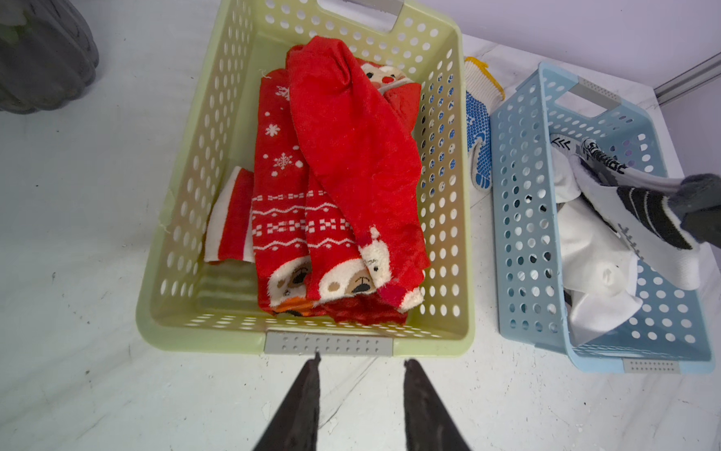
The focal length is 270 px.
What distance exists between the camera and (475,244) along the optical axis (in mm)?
322

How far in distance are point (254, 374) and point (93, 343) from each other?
11.1cm

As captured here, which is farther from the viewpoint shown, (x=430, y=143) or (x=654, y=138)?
(x=654, y=138)

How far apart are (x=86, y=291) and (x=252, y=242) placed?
11.9cm

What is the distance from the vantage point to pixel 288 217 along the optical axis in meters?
0.217

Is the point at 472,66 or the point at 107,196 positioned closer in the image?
the point at 107,196

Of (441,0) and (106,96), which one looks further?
(441,0)

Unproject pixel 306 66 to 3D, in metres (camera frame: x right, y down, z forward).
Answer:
(-0.038, -0.104, 0.190)

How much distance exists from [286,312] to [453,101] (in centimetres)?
23.5

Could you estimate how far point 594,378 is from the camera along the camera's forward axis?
33.1cm

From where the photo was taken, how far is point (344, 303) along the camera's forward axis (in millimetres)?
234

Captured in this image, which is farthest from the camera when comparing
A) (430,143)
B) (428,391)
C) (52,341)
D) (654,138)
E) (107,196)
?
(654,138)

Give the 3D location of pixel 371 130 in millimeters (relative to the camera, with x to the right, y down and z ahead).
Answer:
(8, -69, 213)

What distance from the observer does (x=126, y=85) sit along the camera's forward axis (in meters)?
0.243

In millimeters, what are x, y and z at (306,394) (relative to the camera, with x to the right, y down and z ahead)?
(-15, 43, 76)

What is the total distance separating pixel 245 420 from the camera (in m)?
0.216

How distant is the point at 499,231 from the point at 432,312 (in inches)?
5.63

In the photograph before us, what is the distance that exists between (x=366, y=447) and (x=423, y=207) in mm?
207

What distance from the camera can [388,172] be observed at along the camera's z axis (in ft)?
0.739

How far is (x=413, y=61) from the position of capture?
0.309 meters

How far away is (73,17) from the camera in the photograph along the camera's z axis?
20.7cm

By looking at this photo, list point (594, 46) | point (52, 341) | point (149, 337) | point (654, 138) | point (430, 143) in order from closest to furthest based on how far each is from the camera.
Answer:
point (149, 337)
point (52, 341)
point (430, 143)
point (654, 138)
point (594, 46)

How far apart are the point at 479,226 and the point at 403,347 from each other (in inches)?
7.97
